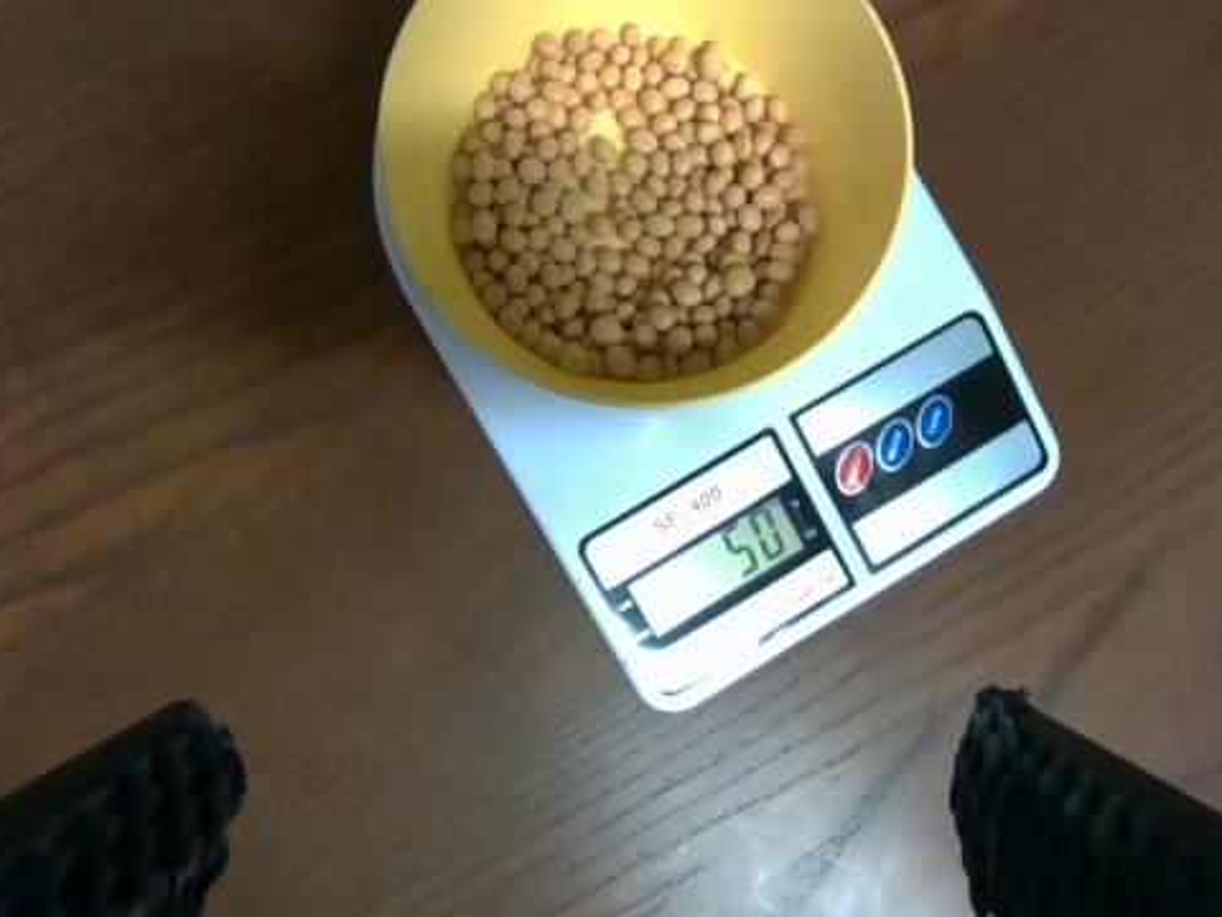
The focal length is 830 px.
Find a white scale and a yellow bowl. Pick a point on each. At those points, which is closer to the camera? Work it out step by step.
White scale: at (739, 510), depth ≈ 24.5 cm
Yellow bowl: at (813, 47), depth ≈ 21.1 cm
Comparison: 21.1 < 24.5
Answer: yellow bowl
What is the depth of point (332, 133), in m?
0.261
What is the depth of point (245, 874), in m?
0.251
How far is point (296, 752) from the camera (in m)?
0.253
